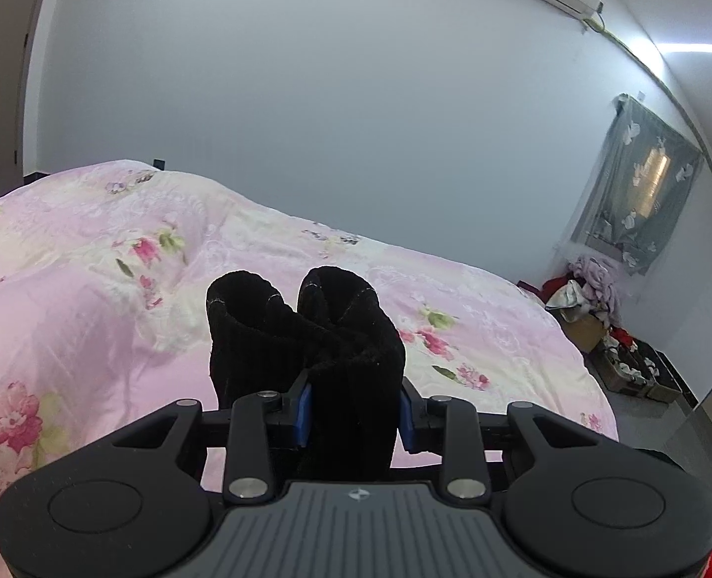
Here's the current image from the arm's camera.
Input: Distance from camera to the spot at pixel (453, 363): does it exceed 400 mm? Answer yes or no.
Output: Yes.
Input: What depth does the camera see the spot at pixel (470, 393) at (mm)? Roughly is fine.
Output: 599 mm.
Input: distance camera the spot at pixel (644, 146)
Use mm. Roughly is fine.
Output: 1706 mm.
Input: the spot at pixel (617, 69) further than 3000 mm from cam
Answer yes or no.
Output: No.
Input: how far away is the spot at pixel (235, 533) from the camera in this shot
Use mm. Roughly is fine.
Output: 49 mm.
Input: What's the camera's distance to the spot at pixel (568, 83) (mm)? Roughly is fine.
Output: 1604 mm.
Input: Determine whether the spot at pixel (598, 405) is positioned at a distance of less than 1000 mm from the camera. Answer yes or no.
Output: Yes.
Input: Can you estimate how far the spot at pixel (617, 69) is from the spot at pixel (644, 146) (mm)? Roughly is fine.
Output: 529 mm.
